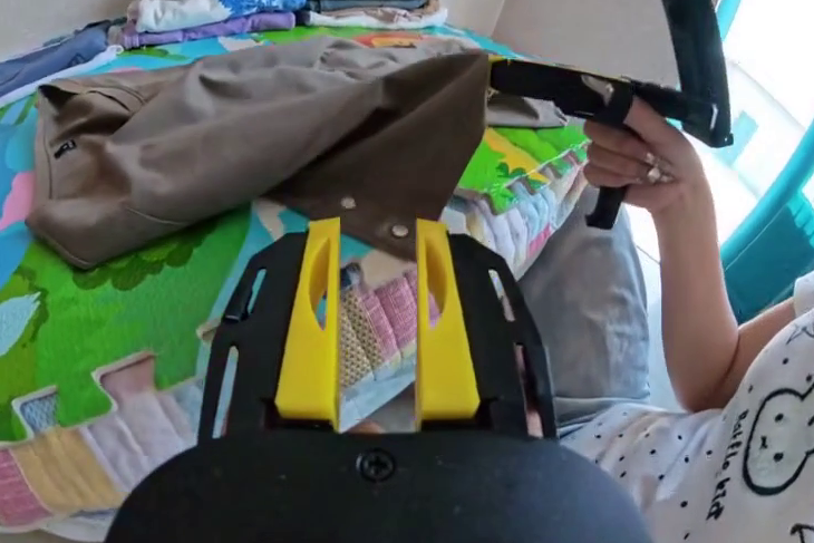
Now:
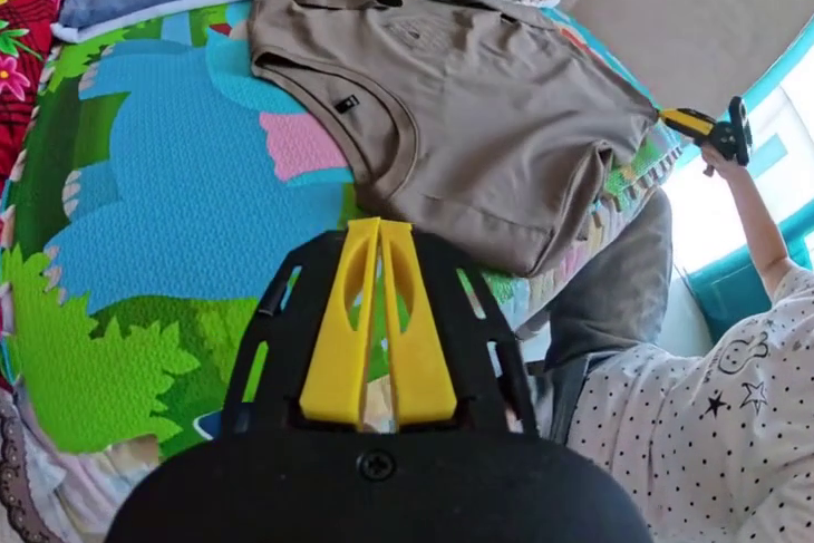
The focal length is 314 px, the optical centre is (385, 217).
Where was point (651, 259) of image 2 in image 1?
[602, 272]
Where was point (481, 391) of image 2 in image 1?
on the gripper
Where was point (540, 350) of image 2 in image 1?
hidden
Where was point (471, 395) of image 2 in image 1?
on the gripper
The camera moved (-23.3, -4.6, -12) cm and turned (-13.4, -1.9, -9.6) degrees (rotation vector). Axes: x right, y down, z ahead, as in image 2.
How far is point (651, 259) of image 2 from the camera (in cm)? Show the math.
In image 1: (602, 272)
Lens distortion: too large to triangulate
Depth by eye ~ 49.9 cm
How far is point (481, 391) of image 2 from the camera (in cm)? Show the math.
In image 1: it moves with the camera, so can't triangulate
Depth by eye ~ 6.2 cm
